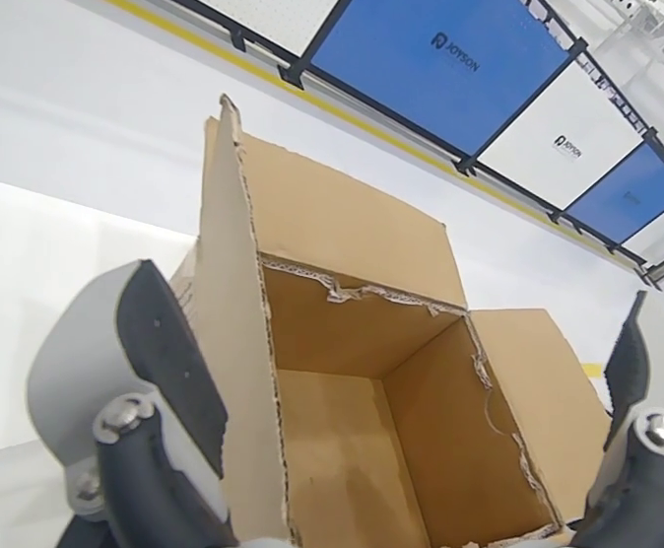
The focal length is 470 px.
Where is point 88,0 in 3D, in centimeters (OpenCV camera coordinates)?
(-93.0, -104.2, 187.3)

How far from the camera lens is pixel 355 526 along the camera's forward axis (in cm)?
45.6

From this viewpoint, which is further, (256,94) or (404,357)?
(256,94)

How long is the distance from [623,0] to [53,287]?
8.569m

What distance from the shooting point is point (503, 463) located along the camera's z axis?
1.435 feet

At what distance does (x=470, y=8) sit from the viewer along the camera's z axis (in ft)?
7.968

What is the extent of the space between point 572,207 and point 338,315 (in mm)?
4275

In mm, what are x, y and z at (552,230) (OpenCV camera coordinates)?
(1946, -391, 3951)

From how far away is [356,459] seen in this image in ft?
1.664

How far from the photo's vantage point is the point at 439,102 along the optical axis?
289.7 cm

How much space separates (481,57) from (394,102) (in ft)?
1.891

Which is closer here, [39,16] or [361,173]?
[39,16]

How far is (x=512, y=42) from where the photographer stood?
264.2 cm

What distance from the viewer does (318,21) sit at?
7.706 feet

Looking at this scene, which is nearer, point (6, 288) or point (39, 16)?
point (6, 288)

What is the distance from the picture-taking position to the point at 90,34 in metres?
1.759

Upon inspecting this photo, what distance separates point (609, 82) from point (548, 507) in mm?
3450
